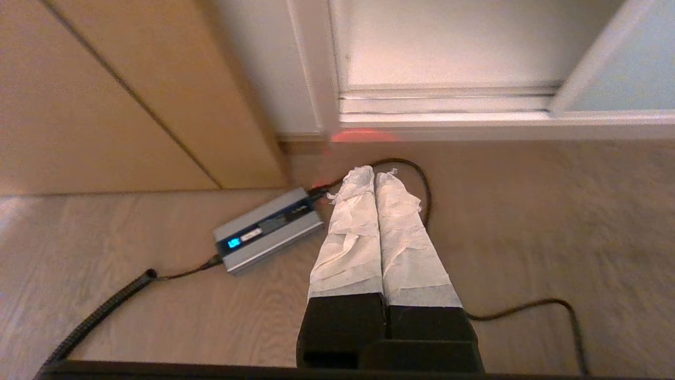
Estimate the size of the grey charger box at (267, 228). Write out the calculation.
True size ≈ 21.2 cm
Edge pixels: (220, 254), (312, 205)
Size in the image = √((312 - 220)² + (254 - 205)²) = 104 px
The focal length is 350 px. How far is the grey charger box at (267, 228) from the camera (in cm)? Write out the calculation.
Depth = focal length · true size / size in the image = 350 · 21.2 / 104 = 71.3 cm
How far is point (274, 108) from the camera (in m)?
0.718
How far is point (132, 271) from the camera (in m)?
0.757
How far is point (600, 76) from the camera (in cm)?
64.3
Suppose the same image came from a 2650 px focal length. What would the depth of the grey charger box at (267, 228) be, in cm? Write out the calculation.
Depth = focal length · true size / size in the image = 2650 · 21.2 / 104 = 540.2 cm
